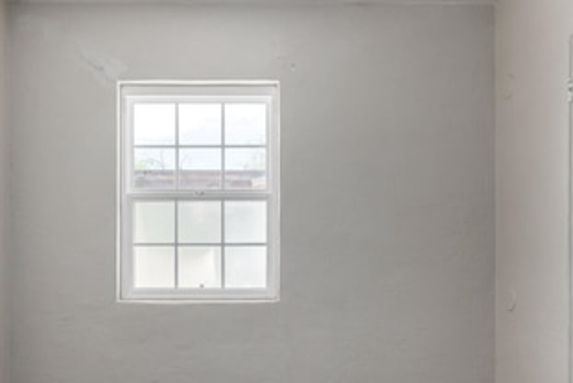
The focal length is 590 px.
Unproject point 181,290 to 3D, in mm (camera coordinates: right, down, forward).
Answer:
(-651, 611, 3570)

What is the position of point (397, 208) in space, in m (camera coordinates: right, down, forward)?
(0.66, 0.12, 3.62)

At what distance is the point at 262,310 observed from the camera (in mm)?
3528

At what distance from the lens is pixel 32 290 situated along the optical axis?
135 inches

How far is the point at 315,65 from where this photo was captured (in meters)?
3.70

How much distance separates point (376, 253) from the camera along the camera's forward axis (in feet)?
11.8

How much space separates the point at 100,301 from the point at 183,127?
3.86 ft

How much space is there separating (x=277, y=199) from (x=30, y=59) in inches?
67.1

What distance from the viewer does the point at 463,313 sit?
3582mm

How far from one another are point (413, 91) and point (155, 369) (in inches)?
90.1

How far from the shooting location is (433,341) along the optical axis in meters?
3.55

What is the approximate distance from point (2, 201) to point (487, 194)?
2.88m

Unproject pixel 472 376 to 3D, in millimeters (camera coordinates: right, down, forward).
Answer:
(1121, 1126, 3548)

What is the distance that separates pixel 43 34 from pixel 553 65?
283cm

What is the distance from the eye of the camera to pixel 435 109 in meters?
3.70

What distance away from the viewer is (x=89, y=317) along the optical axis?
11.3ft

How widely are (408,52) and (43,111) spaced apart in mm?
2224

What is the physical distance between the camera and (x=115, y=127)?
11.7ft
